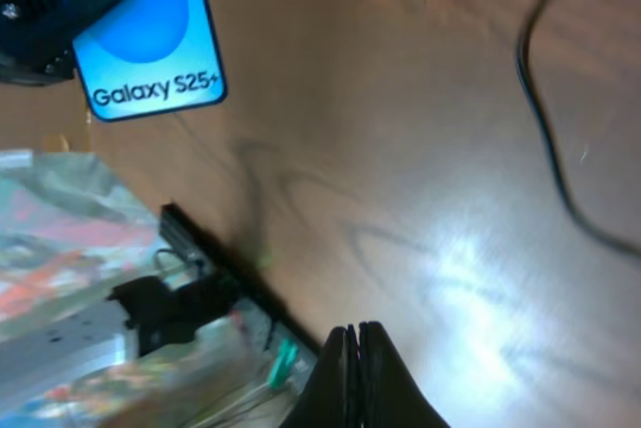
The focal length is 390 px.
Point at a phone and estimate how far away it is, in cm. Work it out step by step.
Pixel: (148, 58)
Opposite edges: (77, 68), (216, 44)
Size in the image = √((216 - 77)² + (68 - 44)²) = 141 px
True size ≈ 7.2 cm
Distance from the camera = focal length × true size / size in the image = 390 × 7.2 / 141 = 19.9 cm
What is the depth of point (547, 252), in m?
0.297
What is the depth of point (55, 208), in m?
0.895
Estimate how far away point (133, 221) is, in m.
1.063
